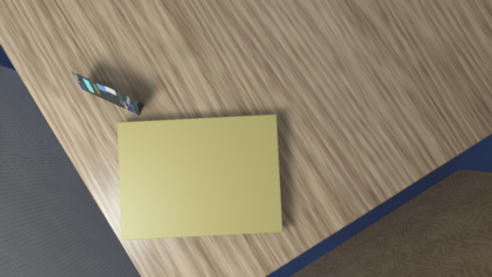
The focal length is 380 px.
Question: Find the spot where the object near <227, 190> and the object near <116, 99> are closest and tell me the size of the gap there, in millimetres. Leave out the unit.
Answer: 11

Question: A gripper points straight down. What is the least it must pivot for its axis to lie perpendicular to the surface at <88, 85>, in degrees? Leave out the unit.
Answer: 71

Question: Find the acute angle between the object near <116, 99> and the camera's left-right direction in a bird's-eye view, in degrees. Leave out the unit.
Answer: 24

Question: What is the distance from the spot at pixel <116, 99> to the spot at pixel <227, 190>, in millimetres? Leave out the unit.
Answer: 209

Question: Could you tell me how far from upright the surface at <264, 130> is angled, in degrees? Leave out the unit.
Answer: 90

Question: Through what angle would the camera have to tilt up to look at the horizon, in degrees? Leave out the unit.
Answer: 88

